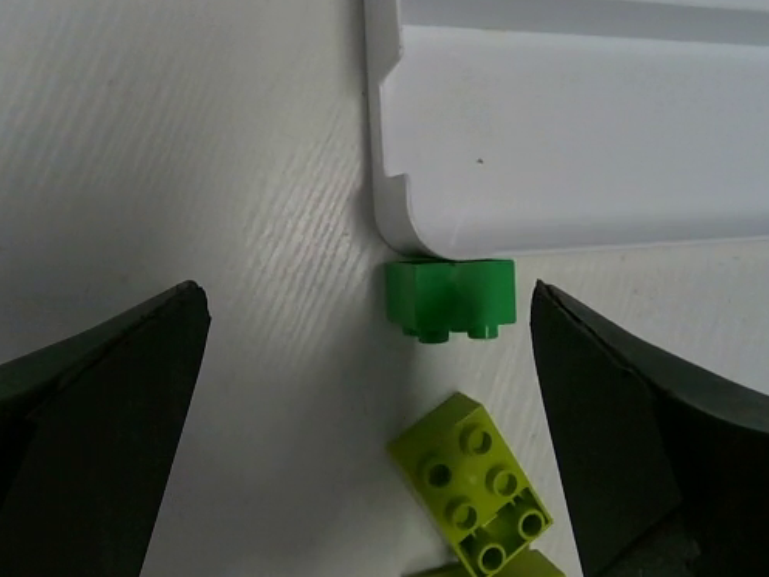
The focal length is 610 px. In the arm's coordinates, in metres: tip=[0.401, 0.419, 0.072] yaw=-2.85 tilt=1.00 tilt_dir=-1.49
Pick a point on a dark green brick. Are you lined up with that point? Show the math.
Dark green brick: at (447, 296)
Going straight down, the gripper lands at: (325, 292)
Error right in the image ≈ 0.029 m
Error up in the image ≈ 0.000 m
Image right, in the arm's axes = (cos(yaw), sin(yaw)) = (cos(-2.85), sin(-2.85)) = (-0.958, -0.287)
Image up, in the arm's axes = (-sin(yaw), cos(yaw)) = (0.287, -0.958)
Move = error right × image right + error up × image up = 0.029 × (-0.958, -0.287) + 0.000 × (0.287, -0.958) = (-0.028, -0.008) m
Target = tip + move = (0.401, 0.419) + (-0.028, -0.008) = (0.373, 0.411) m
Length of the move = √((-0.028)² + (-0.008)²) = 0.029 m
Lined up (within 0.02 m)? 0.029 ≥ 0.02, so no
